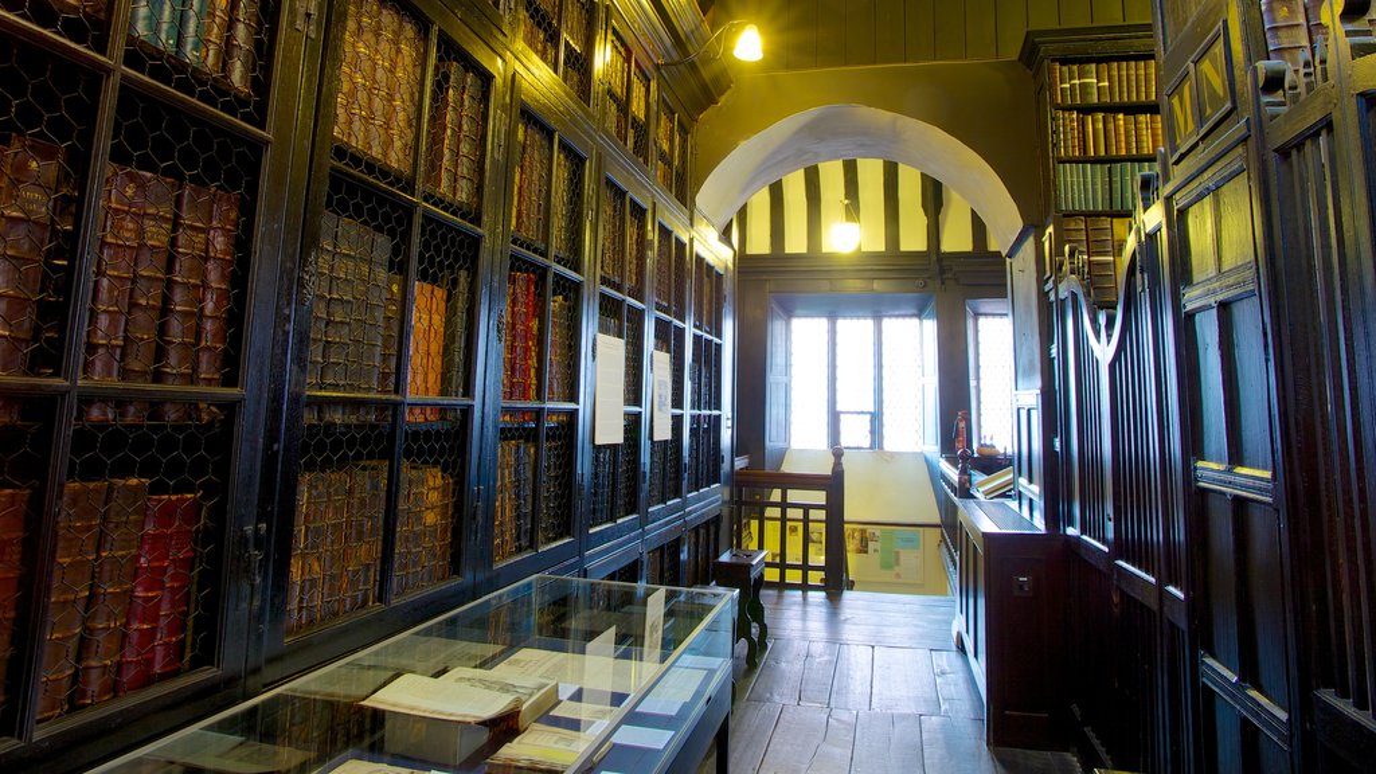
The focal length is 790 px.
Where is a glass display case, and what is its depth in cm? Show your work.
Pixel: (495, 692)
Edges: (104, 769), (731, 653)
Apparent size = √((731 − 104)² + (769 − 653)²) = 638 px
True size ≈ 115.1 cm
Distance = focal length × true size / apparent size = 790 × 115.1 / 638 = 142.5 cm
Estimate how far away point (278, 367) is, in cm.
135.2
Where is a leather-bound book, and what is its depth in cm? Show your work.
Pixel: (113, 278)
Edges: (97, 419), (126, 168)
Apparent size = √((126 − 97)² + (419 − 168)²) = 253 px
True size ≈ 37.3 cm
Distance = focal length × true size / apparent size = 790 × 37.3 / 253 = 116.5 cm
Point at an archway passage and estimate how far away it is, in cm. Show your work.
Pixel: (852, 144)
Edges: (728, 155), (1000, 179)
Apparent size = √((1000 − 728)² + (179 − 155)²) = 273 px
True size ≈ 146.7 cm
Distance = focal length × true size / apparent size = 790 × 146.7 / 273 = 424.5 cm
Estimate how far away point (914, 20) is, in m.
4.005
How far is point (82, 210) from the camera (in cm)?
109.3
